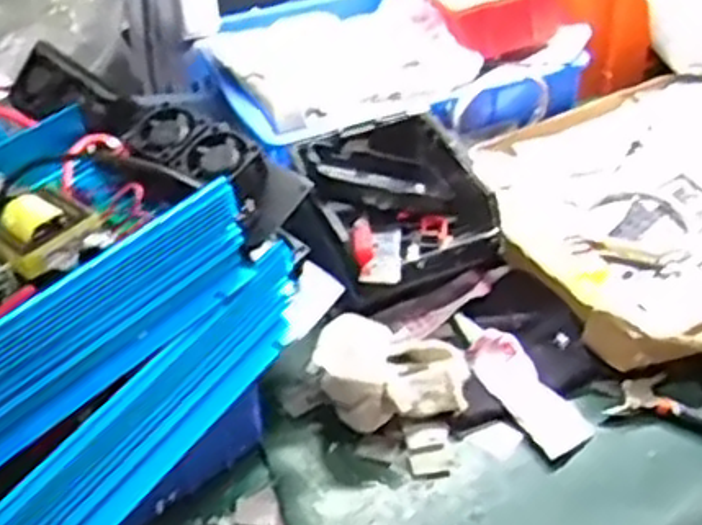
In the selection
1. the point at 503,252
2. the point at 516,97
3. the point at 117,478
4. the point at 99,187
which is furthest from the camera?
the point at 516,97

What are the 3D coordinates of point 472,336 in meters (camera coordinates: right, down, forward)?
(0.084, 0.050, 0.652)

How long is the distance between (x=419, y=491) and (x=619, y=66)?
47.3cm

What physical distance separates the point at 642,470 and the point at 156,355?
29.9 cm

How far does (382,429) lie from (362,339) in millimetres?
61

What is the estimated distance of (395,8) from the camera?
819 mm

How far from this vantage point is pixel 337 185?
0.67 m

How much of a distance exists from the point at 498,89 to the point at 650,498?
0.35m

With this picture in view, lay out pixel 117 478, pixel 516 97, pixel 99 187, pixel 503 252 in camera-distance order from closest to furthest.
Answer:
pixel 117 478 → pixel 99 187 → pixel 503 252 → pixel 516 97

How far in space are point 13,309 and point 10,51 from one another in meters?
0.35

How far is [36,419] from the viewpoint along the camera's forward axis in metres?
0.46

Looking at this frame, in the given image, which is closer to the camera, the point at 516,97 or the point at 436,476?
the point at 436,476

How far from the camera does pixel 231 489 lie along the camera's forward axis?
0.59 meters

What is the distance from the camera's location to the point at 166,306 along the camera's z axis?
1.626ft

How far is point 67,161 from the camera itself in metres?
0.54

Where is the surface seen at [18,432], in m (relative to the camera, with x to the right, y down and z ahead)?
(-0.155, 0.079, 0.453)

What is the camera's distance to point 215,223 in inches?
20.05

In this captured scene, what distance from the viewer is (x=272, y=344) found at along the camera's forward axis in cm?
55.7

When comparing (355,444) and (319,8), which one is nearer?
(355,444)

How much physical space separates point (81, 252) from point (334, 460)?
8.42 inches

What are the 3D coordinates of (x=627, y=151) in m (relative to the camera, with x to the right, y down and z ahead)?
(0.231, -0.093, 0.778)

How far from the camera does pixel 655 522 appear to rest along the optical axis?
0.55 m

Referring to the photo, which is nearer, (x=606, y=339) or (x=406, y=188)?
(x=606, y=339)
